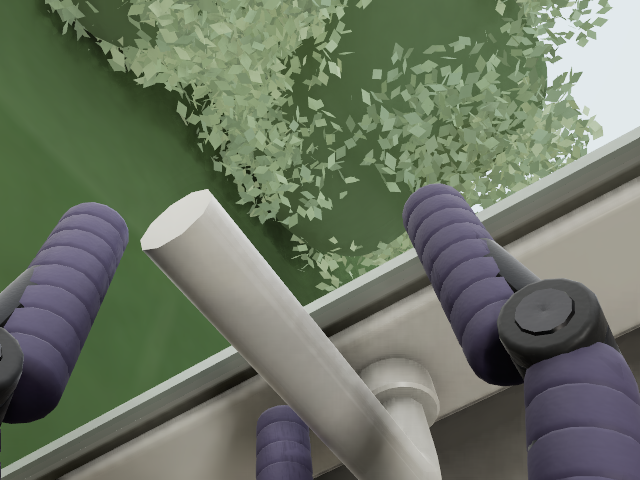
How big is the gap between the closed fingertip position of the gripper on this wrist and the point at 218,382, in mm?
68

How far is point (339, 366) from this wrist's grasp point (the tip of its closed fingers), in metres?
0.02

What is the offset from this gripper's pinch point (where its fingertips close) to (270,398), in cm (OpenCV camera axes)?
(-0.5, 3.2, 5.6)

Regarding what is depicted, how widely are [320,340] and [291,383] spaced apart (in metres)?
0.01

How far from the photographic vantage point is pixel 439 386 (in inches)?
7.40

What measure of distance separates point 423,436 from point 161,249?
3.88 inches

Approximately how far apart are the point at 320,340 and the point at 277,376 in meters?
0.01

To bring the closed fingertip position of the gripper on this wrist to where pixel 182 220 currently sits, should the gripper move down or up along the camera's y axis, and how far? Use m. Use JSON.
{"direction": "up", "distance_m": 0.021}

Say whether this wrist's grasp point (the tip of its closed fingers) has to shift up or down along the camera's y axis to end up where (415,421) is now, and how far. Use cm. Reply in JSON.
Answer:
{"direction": "down", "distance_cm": 3.3}

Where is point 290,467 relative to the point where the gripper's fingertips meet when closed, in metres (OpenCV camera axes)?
(0.003, 0.036, 0.009)

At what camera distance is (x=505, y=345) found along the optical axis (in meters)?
0.08

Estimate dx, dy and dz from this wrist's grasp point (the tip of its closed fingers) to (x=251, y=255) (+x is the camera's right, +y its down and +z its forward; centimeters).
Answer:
(-0.2, -1.5, -2.1)

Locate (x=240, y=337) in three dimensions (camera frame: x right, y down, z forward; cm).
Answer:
(-1.5, 1.8, 10.9)

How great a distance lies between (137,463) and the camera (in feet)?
0.64

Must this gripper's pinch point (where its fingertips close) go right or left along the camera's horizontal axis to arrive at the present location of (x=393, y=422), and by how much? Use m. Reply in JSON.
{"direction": "right", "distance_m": 0.027}

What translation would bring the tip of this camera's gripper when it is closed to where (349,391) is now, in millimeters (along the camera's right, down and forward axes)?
(16, 14, -6)

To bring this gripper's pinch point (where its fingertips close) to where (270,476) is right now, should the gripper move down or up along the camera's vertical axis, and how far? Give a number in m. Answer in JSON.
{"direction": "down", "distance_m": 0.037}

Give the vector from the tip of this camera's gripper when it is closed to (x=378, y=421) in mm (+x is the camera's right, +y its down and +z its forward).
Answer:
(23, 22, 1)

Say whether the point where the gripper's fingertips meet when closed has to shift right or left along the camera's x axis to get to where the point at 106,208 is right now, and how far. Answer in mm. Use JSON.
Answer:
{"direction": "left", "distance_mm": 33}

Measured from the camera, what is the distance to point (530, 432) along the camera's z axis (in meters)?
0.07
